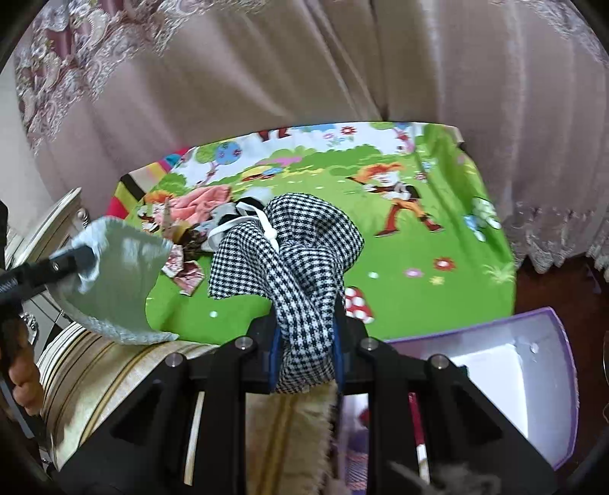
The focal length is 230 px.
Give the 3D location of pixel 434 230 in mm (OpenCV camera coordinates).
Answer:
(207, -10, 342)

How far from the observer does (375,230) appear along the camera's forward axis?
1.204 ft

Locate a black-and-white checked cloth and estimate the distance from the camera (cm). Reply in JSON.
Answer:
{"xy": [297, 267], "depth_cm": 11.9}

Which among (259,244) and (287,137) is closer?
(259,244)

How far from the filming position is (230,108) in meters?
0.605

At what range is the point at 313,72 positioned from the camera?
0.516 m

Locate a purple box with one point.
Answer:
[544, 362]

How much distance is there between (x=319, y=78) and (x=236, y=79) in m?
0.234

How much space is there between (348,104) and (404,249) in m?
0.487

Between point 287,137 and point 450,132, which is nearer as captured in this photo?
point 450,132

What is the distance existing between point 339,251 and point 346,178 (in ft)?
1.306

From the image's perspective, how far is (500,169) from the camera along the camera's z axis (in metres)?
0.521

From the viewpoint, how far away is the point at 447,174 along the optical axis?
0.401m

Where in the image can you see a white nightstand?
(53, 229)

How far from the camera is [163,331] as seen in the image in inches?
11.17

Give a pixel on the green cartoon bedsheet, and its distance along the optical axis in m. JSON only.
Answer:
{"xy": [419, 274], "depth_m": 0.289}

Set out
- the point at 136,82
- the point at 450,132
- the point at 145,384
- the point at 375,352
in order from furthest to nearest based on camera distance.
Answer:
the point at 136,82, the point at 450,132, the point at 375,352, the point at 145,384

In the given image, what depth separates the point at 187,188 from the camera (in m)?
0.650

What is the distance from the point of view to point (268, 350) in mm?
77

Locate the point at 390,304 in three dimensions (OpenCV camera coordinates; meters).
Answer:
(0.101, 0.082, 0.267)

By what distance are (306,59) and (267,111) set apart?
20.6cm
